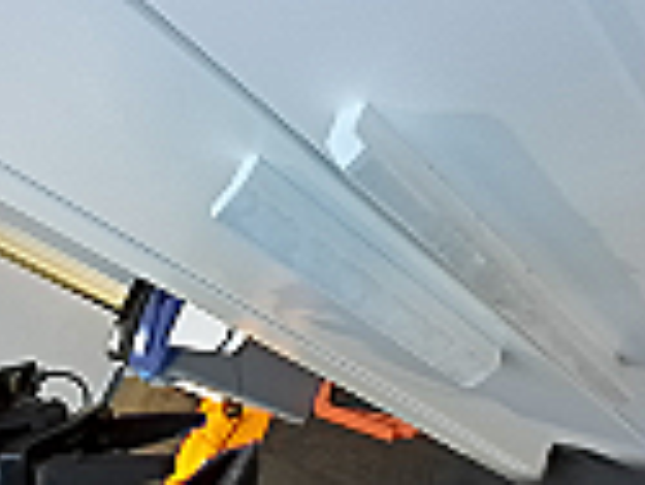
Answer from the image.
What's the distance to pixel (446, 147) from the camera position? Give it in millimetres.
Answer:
154 millimetres
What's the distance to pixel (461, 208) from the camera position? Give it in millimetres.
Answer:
174 millimetres
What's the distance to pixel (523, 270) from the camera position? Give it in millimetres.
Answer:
198 millimetres
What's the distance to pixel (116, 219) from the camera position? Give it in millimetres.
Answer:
369 millimetres
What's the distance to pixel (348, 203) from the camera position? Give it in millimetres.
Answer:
206 millimetres
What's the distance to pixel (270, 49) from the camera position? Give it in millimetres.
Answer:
145 millimetres
